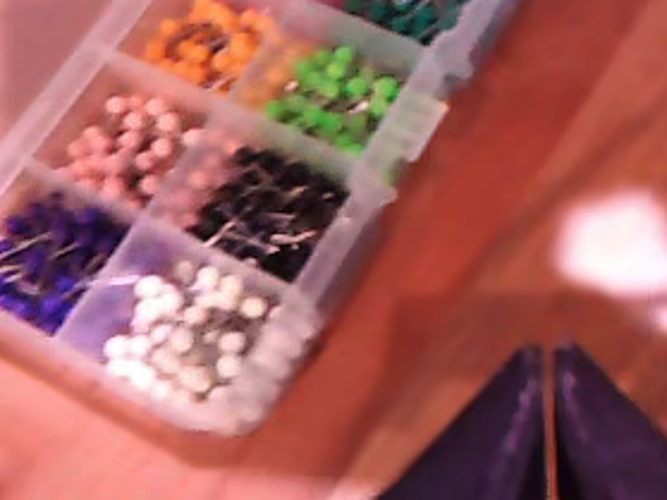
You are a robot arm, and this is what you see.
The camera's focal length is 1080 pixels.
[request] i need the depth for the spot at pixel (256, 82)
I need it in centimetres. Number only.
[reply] 20.7
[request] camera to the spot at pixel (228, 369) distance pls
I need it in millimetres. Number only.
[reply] 190
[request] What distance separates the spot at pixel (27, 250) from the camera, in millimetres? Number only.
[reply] 209
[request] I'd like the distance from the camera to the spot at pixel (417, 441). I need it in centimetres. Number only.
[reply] 18.8
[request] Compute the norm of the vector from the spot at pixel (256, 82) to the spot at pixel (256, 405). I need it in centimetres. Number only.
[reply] 6.0
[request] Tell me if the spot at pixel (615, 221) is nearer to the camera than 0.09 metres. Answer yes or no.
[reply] No
